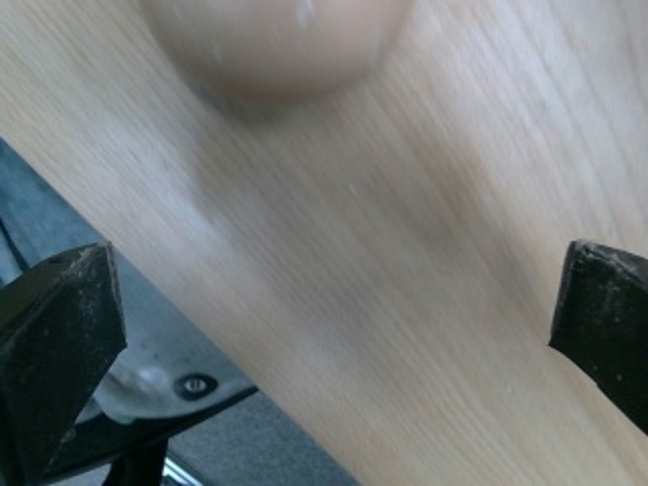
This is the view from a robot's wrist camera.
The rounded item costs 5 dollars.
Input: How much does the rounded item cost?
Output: 5 dollars
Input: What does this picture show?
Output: It shows an open gripper over a light wooden surface, with part of a smooth tan object at the top edge.
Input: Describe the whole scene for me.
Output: A pale wooden surface runs diagonally across the view, with a smooth, rounded, tan object partly in view at the top. Two dark gripper fingers reach in from the left and right edges. Past the edge of the wood at the lower left there is a greyish item with a dark round fitting, above a grey floor.
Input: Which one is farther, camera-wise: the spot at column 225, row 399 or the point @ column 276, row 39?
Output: spot at column 225, row 399
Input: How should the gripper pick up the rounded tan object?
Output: Gently, with a grip on opposite sides.
